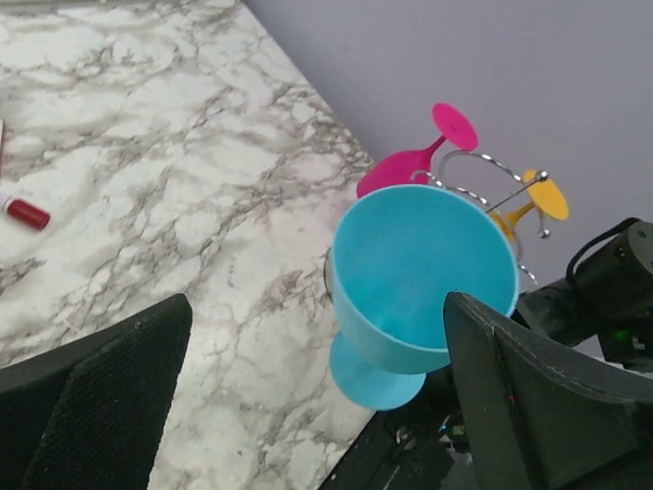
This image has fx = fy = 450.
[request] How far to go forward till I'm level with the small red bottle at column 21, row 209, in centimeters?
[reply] 23.9 cm.
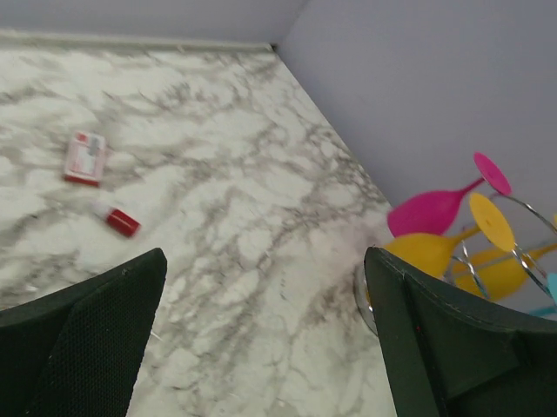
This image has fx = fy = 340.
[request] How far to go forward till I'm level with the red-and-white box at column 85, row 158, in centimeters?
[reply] 22.1 cm.
